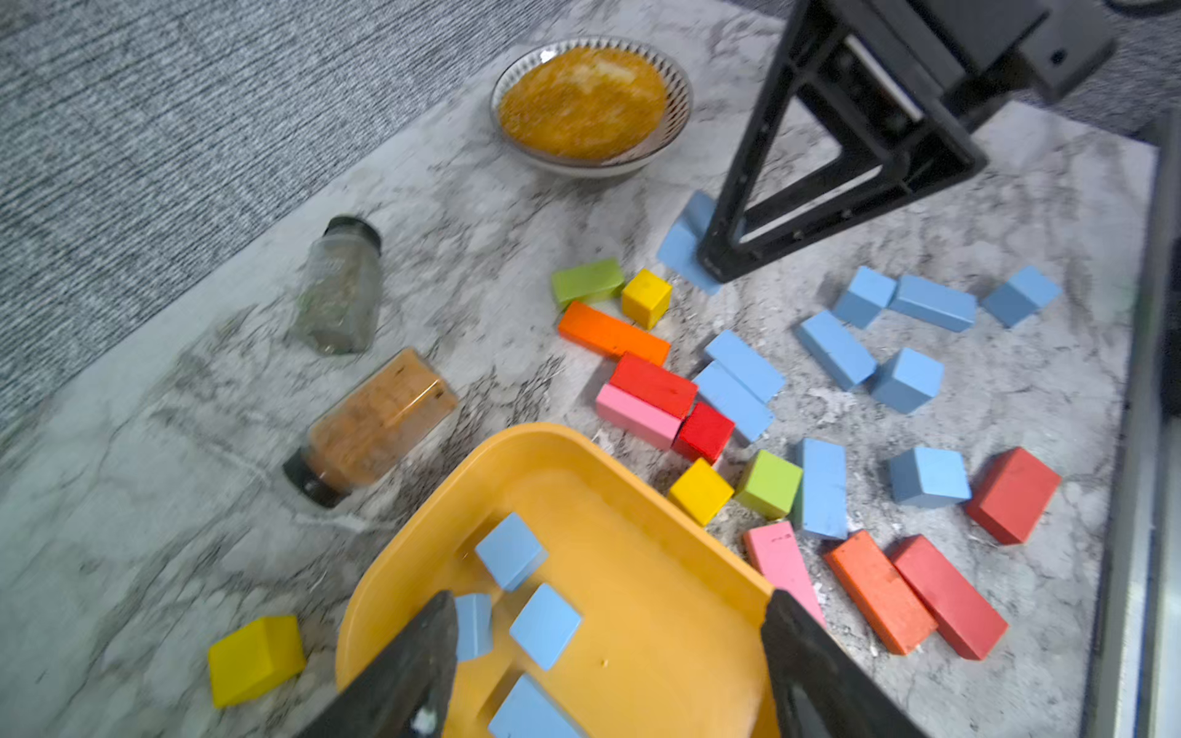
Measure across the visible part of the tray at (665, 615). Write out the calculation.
Physical size ≈ 20.0 cm
Opposite edges: (361, 580), (765, 580)
Size in the image = 765 - 361 = 404 px
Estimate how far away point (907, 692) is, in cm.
23.8
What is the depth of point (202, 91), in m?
0.35
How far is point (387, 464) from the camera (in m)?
0.28
